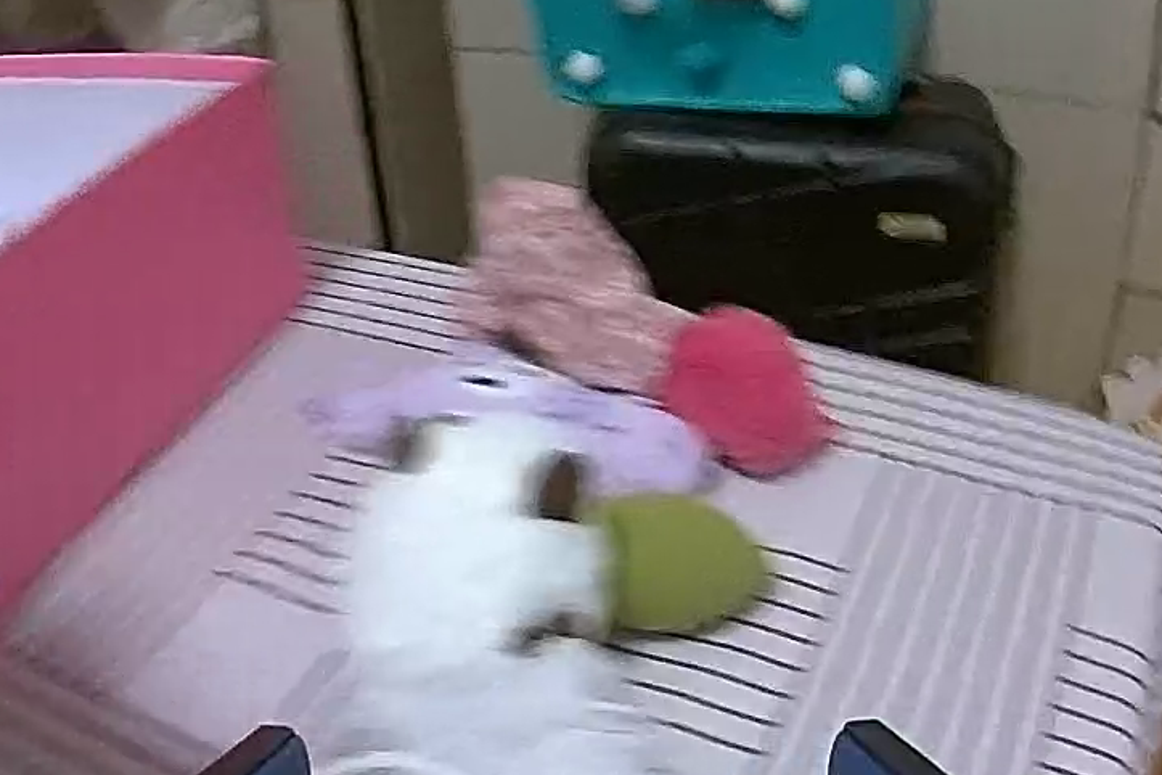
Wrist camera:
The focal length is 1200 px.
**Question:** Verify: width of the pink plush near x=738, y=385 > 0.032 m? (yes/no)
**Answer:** yes

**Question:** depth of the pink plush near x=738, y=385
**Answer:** 0.375 m

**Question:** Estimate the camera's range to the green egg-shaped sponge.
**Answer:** 0.319 m

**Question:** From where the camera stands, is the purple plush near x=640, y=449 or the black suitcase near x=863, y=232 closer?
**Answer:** the purple plush

